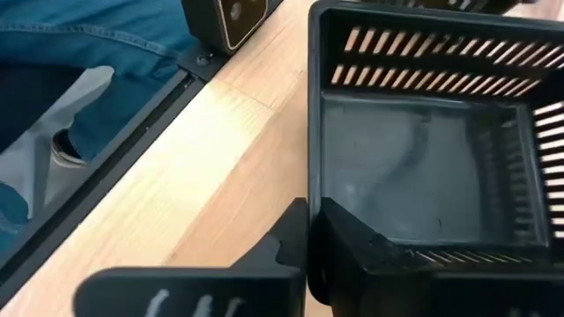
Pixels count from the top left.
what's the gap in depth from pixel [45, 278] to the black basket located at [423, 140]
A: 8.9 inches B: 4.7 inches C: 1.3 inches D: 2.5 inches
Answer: C: 1.3 inches
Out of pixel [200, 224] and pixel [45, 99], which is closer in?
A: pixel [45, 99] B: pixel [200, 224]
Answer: B: pixel [200, 224]
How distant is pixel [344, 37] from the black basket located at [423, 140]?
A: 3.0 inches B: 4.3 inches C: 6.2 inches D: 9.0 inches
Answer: A: 3.0 inches
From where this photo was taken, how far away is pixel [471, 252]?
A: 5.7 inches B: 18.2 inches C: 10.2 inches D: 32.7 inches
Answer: A: 5.7 inches
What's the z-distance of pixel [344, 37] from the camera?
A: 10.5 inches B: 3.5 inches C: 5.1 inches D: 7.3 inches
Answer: C: 5.1 inches
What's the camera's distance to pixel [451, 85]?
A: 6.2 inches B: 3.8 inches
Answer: A: 6.2 inches
